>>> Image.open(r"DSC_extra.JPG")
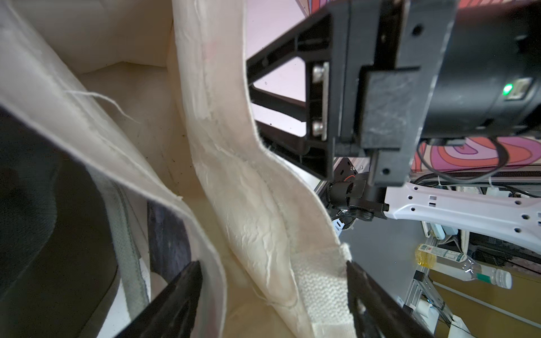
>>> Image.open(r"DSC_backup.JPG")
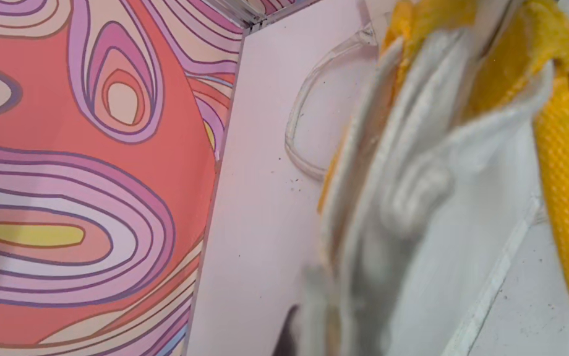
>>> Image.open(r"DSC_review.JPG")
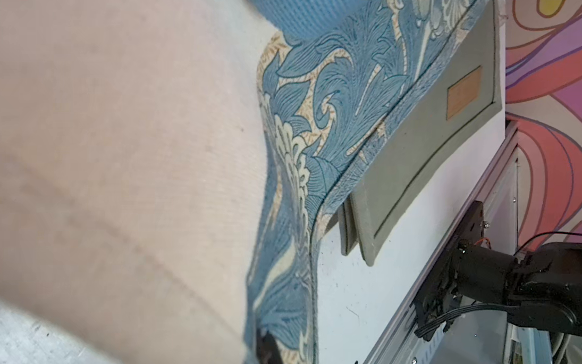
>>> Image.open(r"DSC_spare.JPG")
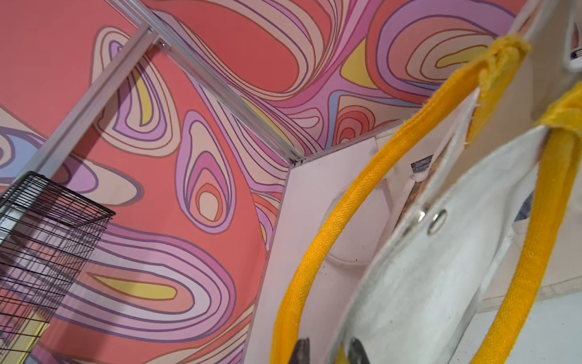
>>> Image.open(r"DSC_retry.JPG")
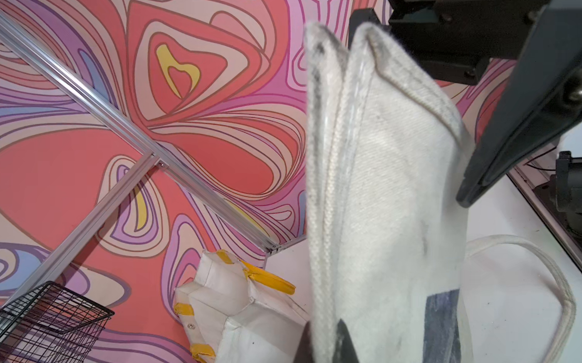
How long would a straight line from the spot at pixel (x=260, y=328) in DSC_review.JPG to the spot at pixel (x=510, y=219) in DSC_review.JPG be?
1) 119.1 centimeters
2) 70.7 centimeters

2)

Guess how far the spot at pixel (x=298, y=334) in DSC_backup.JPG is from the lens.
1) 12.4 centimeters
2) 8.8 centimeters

2)

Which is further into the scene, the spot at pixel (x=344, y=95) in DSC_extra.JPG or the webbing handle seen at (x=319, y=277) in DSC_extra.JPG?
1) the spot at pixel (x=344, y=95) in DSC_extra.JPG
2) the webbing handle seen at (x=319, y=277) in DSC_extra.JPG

2)

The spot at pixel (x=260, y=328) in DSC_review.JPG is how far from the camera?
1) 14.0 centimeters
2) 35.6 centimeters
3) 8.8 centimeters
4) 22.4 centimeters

1)

